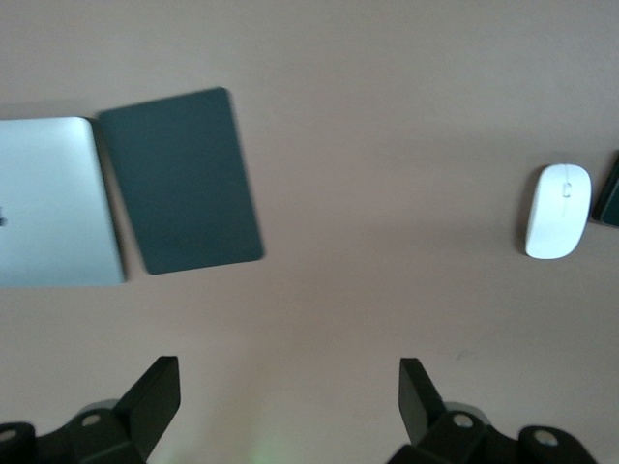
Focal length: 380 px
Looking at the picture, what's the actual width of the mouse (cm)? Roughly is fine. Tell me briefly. 6 centimetres wide.
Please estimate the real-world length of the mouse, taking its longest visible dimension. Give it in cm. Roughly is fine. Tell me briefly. Maybe 11 centimetres.
